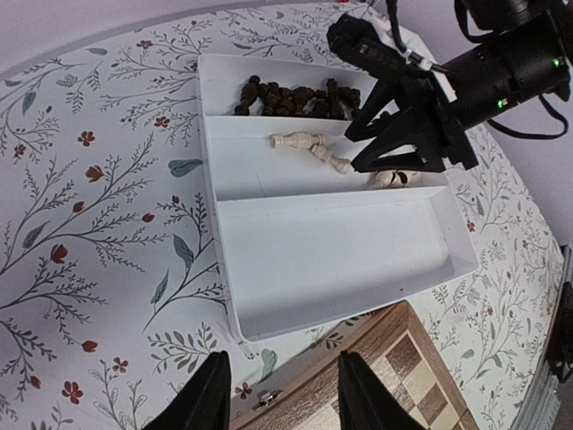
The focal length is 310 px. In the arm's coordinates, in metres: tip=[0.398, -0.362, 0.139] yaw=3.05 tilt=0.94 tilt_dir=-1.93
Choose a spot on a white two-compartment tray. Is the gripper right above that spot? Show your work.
White two-compartment tray: pixel (317, 248)
Spot straight below the gripper: (224, 354)
Error right in the image ≈ 0.077 m
Error up in the image ≈ 0.091 m
Image right, in the arm's axes = (cos(yaw), sin(yaw)) = (cos(3.05), sin(3.05)) = (-0.996, 0.091)
Image up, in the arm's axes = (-sin(yaw), cos(yaw)) = (-0.091, -0.996)
Move = error right * image right + error up * image up = 0.077 * (-0.996, 0.091) + 0.091 * (-0.091, -0.996) = (-0.085, -0.084) m
Goal = tip + move = (0.398, -0.362) + (-0.085, -0.084) = (0.313, -0.446) m
Length of the move = sqrt((-0.085)^2 + (-0.084)^2) = 0.120 m
Lined up (within 0.02 m)? 0.120 >= 0.02, so no
